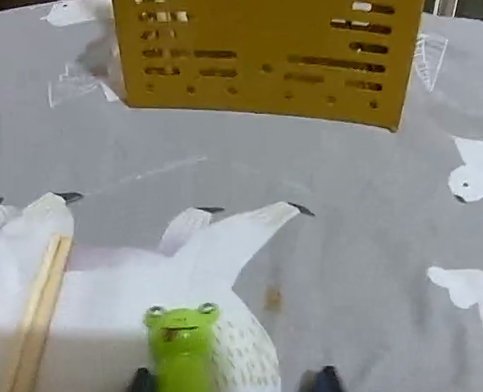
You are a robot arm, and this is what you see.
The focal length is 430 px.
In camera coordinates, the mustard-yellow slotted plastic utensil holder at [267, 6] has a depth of 7.6 inches.
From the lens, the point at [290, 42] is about 8.0 inches away.
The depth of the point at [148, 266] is 6.0 inches.
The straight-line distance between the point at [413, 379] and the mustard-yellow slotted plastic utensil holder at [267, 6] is 6.6 inches.
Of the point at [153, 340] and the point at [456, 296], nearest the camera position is the point at [153, 340].
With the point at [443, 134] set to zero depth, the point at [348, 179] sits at -1.1 inches.
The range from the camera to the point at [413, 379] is 4.7 inches.
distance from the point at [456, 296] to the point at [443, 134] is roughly 4.2 inches
